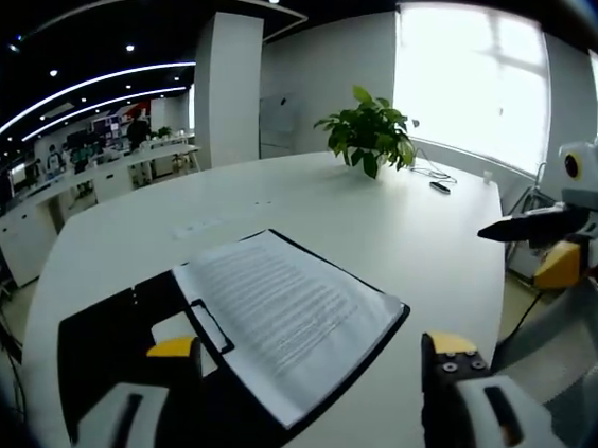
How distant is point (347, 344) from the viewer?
0.699 feet

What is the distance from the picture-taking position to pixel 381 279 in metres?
0.331

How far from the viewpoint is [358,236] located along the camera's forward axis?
1.483ft

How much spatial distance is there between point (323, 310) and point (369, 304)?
0.195ft

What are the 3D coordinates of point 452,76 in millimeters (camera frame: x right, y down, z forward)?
(1532, -1555, 1504)

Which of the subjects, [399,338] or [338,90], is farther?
[338,90]

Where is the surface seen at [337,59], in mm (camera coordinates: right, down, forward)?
(479, -2216, 2367)

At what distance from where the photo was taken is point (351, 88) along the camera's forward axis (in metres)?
2.388

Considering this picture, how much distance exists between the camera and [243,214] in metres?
0.542

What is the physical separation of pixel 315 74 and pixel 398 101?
4.292ft

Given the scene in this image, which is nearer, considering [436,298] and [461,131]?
[436,298]

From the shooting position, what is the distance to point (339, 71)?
241.2cm

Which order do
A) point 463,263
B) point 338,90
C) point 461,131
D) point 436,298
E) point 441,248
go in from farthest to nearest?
point 338,90, point 461,131, point 441,248, point 463,263, point 436,298

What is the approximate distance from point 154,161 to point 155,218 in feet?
14.667

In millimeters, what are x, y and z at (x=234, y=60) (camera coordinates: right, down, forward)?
(-846, -2094, 2209)

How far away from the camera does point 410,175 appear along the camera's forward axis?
1.012 meters

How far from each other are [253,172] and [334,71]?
2.470 meters

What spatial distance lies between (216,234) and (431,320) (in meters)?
0.425

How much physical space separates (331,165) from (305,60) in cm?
272.4

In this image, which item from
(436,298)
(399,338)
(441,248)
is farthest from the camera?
(441,248)

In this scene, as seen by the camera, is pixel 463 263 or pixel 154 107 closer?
pixel 463 263

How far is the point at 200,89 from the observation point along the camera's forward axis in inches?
92.33

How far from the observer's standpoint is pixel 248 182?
78.8cm
